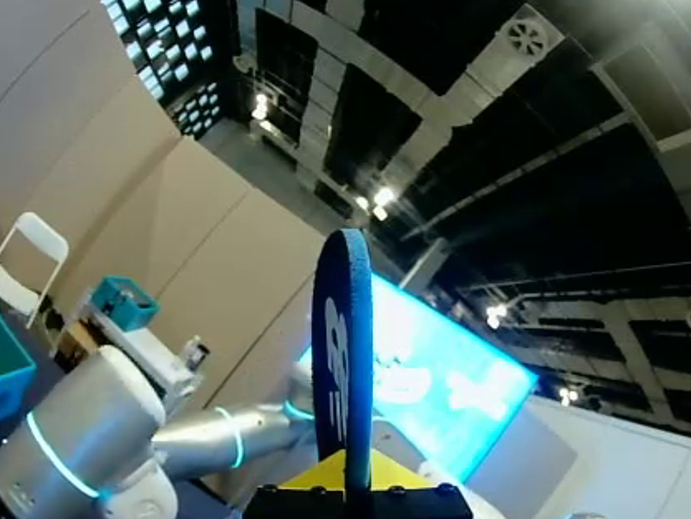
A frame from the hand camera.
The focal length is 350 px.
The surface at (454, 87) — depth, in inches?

Close to 192.0 in.

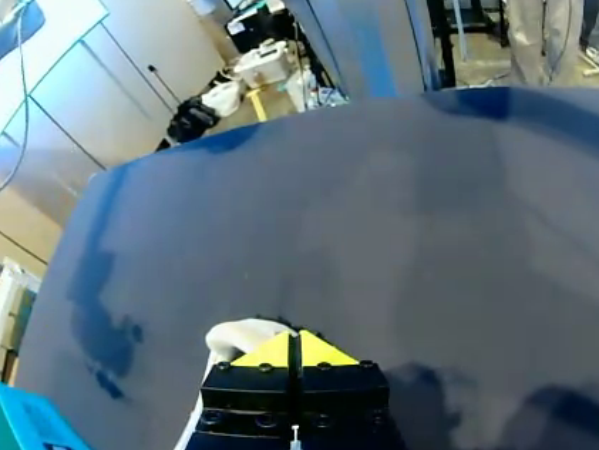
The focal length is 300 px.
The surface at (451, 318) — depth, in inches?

Close to 9.6 in.

